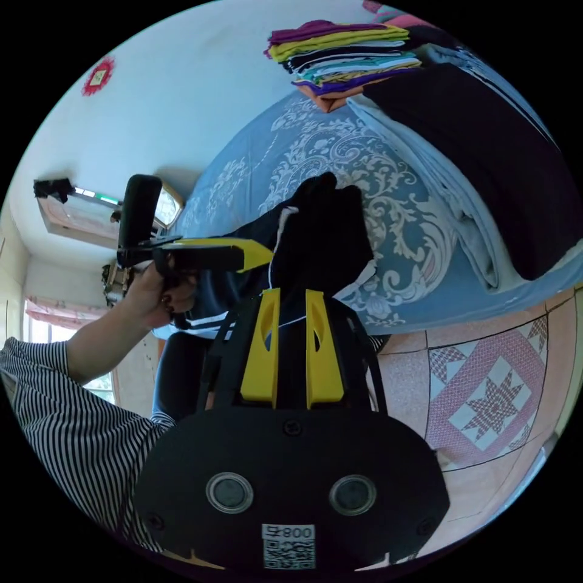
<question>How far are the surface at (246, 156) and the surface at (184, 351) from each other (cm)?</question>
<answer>Roughly 81 cm</answer>
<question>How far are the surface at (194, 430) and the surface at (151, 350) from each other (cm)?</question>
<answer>Roughly 402 cm</answer>
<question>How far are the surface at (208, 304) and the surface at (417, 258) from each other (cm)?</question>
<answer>Roughly 47 cm</answer>
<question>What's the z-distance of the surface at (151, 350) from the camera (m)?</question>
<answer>Roughly 2.66 m</answer>
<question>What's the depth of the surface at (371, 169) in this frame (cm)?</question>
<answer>Roughly 23 cm</answer>
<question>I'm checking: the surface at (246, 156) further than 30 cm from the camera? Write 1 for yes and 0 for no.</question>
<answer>1</answer>
